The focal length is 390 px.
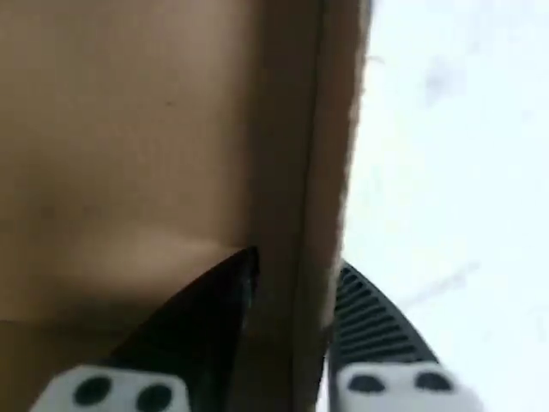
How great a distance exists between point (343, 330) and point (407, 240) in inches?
2.15

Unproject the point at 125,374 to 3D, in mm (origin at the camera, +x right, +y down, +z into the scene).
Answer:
(-31, 33, 76)

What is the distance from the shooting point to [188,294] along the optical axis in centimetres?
10.8

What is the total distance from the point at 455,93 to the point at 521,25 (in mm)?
27

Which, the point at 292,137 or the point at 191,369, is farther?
the point at 292,137

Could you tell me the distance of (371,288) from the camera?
0.11 metres

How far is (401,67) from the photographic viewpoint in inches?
4.81

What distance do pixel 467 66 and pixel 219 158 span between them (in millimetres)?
85

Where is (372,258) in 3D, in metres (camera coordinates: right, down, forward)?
(0.032, 0.019, 0.139)

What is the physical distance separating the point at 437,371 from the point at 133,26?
0.416ft

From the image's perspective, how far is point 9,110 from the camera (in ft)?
0.41

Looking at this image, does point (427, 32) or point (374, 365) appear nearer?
point (374, 365)

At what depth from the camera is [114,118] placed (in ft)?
0.43

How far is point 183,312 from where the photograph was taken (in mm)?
100

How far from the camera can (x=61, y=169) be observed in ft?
0.44

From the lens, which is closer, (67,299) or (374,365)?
(374,365)

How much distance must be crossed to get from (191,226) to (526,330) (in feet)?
0.43

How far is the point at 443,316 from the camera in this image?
0.14 m

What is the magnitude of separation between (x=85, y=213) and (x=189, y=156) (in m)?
0.04

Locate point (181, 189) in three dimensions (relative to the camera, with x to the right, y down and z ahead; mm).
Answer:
(-36, -6, 135)

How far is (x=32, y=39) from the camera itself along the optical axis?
123 millimetres
